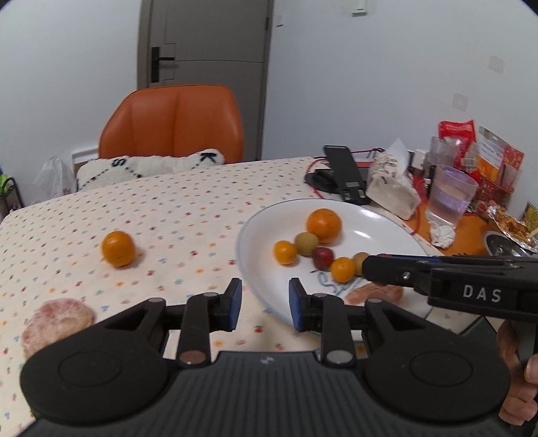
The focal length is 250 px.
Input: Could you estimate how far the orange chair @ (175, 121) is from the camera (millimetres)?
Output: 712 millimetres
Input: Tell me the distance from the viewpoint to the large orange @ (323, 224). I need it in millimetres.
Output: 274 millimetres
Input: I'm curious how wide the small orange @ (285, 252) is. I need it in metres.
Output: 0.024 metres
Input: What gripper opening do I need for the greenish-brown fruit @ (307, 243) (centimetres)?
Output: 2.4 centimetres
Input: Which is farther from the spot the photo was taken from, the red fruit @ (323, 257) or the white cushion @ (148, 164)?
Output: The white cushion
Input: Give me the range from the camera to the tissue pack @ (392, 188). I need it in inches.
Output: 14.3 inches
